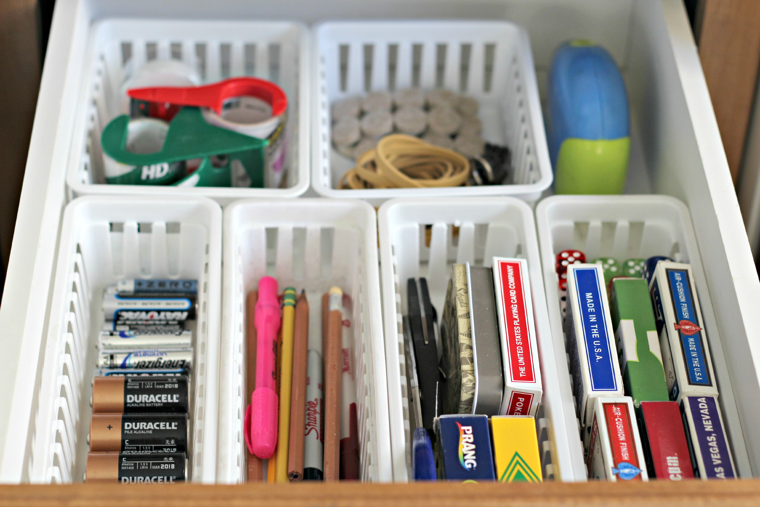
I'm wondering how far the surface at 583,360 is from the yellow pencil at 286,383.
a. 15 cm b. 7 cm c. 2 cm d. 3 cm
a
What is the Euclidean distance between the white plastic bin at 435,265 and the white storage basket at 80,317?
a. 41 cm b. 87 cm c. 184 cm d. 19 cm
d
Checking: how far is the wooden pencil at 334,388 from my camera right now?
a. 90 cm b. 55 cm c. 147 cm d. 241 cm
b
Can you tell how far the surface at 714,6 is from the camera?
a. 60 cm b. 240 cm c. 480 cm d. 119 cm
a
Tell me the distance between the wooden pencil at 334,388 and the pink highlighter at 265,372.
a. 2 cm b. 4 cm c. 16 cm d. 8 cm
b
